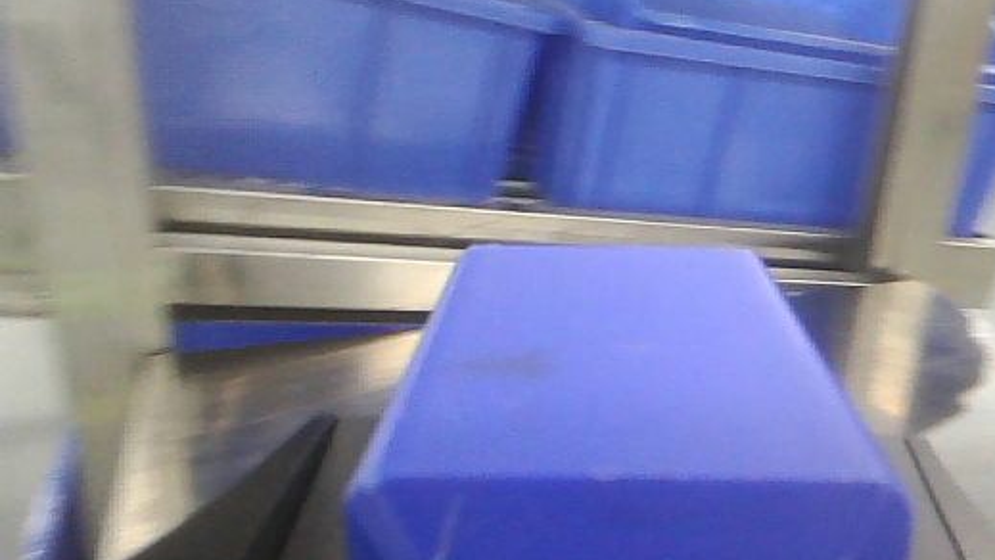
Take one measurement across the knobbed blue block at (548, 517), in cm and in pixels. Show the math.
Physical span ~ 4.3 cm
Edge pixels: (347, 517), (909, 517)
Apparent span = 909 - 347 = 562 px
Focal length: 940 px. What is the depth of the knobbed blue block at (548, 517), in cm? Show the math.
Distance from the camera = focal length * physical span / apparent span = 940 * 4.3 / 562 = 7.2 cm
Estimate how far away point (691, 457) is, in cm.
7.5
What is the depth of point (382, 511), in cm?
7.2
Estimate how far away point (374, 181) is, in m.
0.761
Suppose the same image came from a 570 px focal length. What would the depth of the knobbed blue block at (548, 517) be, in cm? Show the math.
Distance from the camera = focal length * physical span / apparent span = 570 * 4.3 / 562 = 4.4 cm
